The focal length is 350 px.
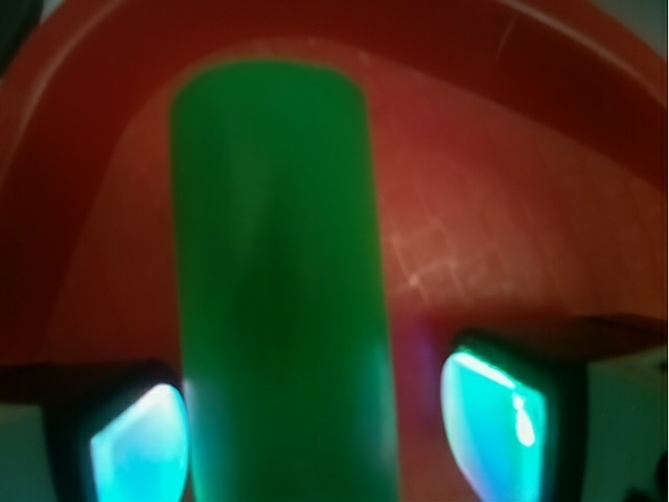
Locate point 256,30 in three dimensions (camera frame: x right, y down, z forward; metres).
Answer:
(-0.011, -0.040, 0.059)

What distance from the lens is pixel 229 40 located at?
0.059m

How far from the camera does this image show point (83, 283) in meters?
0.063

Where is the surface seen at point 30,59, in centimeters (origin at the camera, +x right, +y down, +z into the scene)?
(-4.4, -3.0, 4.8)

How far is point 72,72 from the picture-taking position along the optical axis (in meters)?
0.051

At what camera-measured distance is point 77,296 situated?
0.206 ft

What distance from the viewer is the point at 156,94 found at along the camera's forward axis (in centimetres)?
6.1

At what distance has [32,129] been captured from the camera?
0.050m

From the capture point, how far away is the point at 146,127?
0.061 m

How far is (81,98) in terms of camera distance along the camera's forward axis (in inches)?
2.14

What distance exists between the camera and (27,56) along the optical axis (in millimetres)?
47

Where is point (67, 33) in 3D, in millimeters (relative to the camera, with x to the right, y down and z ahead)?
(-39, -34, 48)
